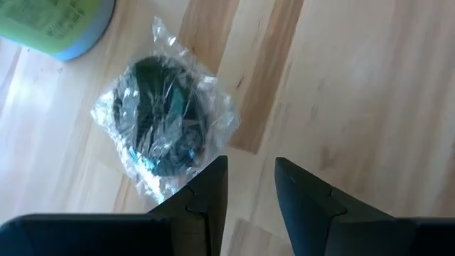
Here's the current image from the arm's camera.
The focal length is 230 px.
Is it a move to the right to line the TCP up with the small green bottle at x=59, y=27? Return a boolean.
false
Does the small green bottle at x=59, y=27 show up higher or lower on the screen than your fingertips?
higher
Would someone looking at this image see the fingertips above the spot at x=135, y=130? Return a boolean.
false
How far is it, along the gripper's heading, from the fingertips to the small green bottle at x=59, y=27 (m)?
0.102 m
